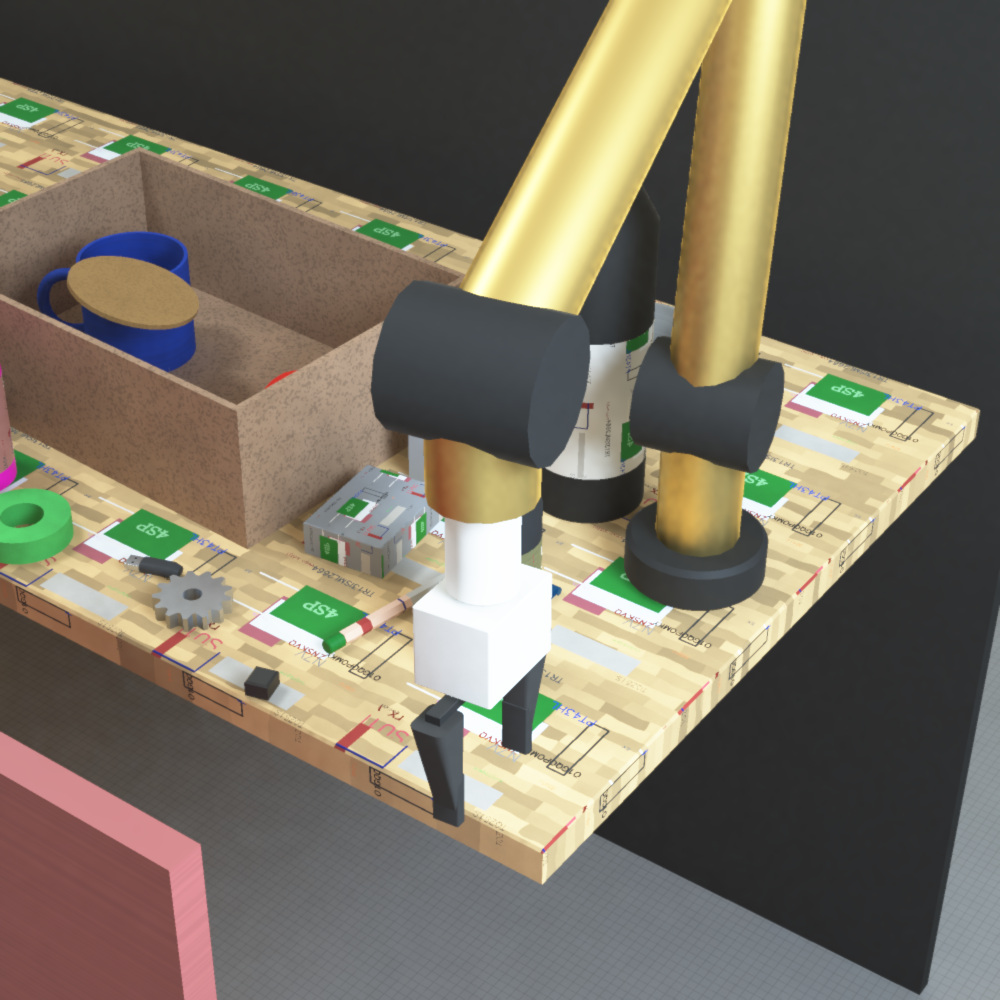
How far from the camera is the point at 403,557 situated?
4.786ft

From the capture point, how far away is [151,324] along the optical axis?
1.543 metres

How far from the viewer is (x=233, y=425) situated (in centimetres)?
140.9

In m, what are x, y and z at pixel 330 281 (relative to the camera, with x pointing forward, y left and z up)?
(1.668, 0.142, 0.183)

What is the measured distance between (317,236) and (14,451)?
30.5cm

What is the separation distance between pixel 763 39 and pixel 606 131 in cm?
24.1

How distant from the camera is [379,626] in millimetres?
1393

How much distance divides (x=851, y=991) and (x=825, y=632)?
43.5 centimetres

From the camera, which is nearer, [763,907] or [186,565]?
[186,565]

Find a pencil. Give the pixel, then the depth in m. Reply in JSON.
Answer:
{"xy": [378, 617], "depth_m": 1.386}

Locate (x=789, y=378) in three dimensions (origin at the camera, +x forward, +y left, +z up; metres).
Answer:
(1.676, -0.244, 0.102)

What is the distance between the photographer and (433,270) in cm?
158.2

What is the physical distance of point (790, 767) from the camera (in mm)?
2101

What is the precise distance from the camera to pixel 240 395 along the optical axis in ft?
5.380

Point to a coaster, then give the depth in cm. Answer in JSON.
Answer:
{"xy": [132, 292], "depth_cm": 157.5}

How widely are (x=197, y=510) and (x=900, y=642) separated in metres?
0.771

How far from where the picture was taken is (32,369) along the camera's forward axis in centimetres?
154.5

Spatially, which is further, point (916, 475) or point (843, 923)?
point (843, 923)

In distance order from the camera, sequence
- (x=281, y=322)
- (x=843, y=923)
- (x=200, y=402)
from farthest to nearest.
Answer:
(x=843, y=923) > (x=281, y=322) > (x=200, y=402)
